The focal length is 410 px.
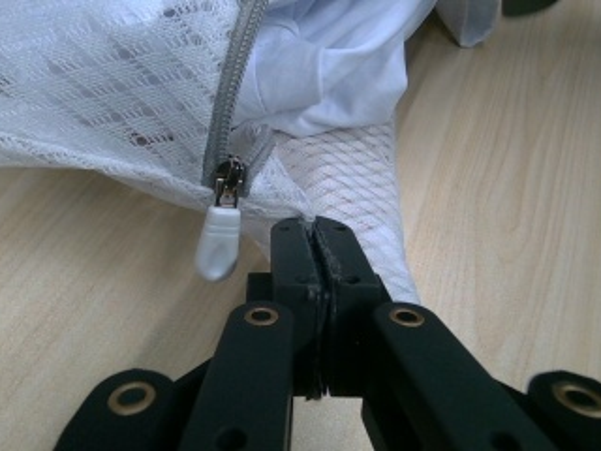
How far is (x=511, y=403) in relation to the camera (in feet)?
0.173

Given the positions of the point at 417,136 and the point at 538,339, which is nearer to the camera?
the point at 538,339

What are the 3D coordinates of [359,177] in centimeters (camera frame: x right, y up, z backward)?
(1.9, 1.6, -13.8)

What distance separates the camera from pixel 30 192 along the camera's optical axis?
12.3 centimetres

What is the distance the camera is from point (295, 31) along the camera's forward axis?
14.4cm

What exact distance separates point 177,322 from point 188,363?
12mm

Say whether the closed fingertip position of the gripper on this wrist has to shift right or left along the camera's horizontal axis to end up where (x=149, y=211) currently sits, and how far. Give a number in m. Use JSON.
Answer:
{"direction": "left", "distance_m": 0.052}

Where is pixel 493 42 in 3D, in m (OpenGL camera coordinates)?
(0.102, 0.098, -0.224)

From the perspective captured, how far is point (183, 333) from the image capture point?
117mm

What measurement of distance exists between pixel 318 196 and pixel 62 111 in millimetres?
74

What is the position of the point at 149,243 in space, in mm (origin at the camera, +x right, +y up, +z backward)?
(-48, -6, -126)

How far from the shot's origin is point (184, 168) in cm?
10.1

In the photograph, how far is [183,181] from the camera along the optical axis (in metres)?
0.099

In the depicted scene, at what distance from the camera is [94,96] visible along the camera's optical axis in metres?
0.098

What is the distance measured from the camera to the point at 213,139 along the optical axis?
97 millimetres

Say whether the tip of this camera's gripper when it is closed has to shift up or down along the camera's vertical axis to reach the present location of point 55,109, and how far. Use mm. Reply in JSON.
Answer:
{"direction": "up", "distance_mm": 37}

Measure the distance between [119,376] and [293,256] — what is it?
0.039 m

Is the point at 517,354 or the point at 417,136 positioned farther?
the point at 417,136

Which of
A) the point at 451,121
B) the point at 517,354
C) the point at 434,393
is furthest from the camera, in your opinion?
the point at 451,121

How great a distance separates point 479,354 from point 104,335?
11.9 cm

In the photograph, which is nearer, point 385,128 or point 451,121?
point 385,128

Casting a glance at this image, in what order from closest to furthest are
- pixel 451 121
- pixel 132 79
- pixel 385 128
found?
1. pixel 132 79
2. pixel 385 128
3. pixel 451 121

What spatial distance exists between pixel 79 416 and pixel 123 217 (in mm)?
87

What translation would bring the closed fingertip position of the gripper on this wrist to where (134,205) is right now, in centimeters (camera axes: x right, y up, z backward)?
(-5.7, 1.4, -1.7)

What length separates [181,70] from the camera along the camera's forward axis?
0.096 meters

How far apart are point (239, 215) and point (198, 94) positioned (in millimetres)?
33

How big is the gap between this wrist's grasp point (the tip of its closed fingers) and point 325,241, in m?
0.025
